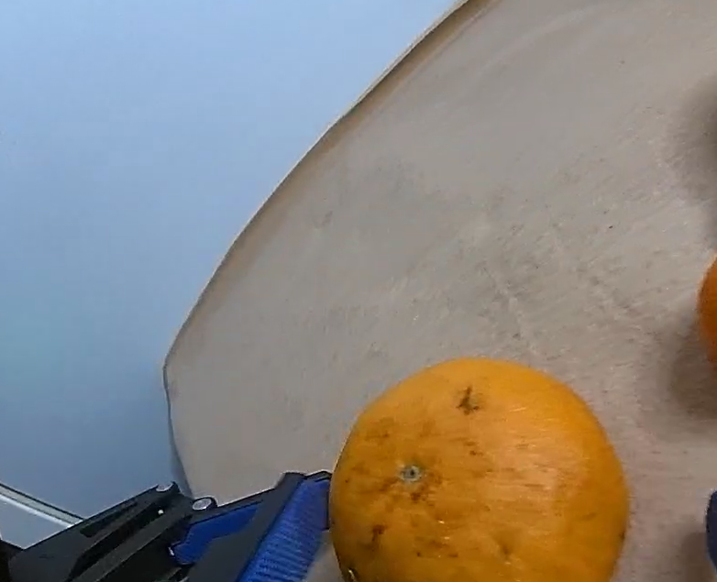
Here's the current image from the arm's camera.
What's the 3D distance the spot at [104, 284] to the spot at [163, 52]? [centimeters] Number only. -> 12.9
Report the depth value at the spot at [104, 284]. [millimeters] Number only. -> 305
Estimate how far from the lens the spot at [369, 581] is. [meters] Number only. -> 0.100
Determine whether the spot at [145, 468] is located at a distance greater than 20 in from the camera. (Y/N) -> N
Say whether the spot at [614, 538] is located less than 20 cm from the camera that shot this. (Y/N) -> Y
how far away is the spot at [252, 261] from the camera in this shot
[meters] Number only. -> 0.312
